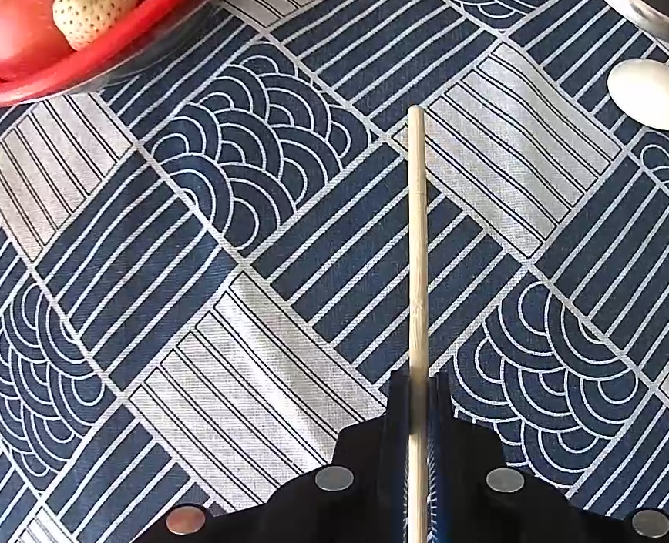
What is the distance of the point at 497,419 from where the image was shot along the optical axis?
6.30 inches

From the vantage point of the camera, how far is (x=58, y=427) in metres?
0.171

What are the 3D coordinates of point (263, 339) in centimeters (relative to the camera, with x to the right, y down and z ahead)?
(-2.6, 2.4, 16.9)

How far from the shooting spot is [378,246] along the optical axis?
173 millimetres

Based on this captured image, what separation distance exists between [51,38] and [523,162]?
7.33 inches

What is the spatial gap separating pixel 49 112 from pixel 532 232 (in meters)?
0.231

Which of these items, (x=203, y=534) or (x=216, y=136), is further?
(x=216, y=136)

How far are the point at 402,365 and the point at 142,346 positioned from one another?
0.328ft

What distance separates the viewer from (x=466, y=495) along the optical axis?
76 millimetres

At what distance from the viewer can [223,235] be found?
0.177 m

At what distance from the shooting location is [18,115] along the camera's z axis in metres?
0.199

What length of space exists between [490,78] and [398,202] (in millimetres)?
70

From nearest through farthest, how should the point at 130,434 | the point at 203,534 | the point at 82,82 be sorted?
the point at 203,534 → the point at 82,82 → the point at 130,434

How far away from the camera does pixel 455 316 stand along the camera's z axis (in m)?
0.167

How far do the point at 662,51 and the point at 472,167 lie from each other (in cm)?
13.3

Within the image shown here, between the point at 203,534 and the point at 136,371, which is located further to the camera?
the point at 136,371

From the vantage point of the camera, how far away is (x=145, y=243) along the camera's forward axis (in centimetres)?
18.0

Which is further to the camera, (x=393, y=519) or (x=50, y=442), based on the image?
(x=50, y=442)

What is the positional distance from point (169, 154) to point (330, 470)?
0.151 m

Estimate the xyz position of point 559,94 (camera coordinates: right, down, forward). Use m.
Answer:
(0.096, -0.078, 0.179)

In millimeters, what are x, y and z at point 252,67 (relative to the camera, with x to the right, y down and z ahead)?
(-37, -86, 188)

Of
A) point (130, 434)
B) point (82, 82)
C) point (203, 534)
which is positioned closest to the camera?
point (203, 534)

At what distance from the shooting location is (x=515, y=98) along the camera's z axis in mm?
177
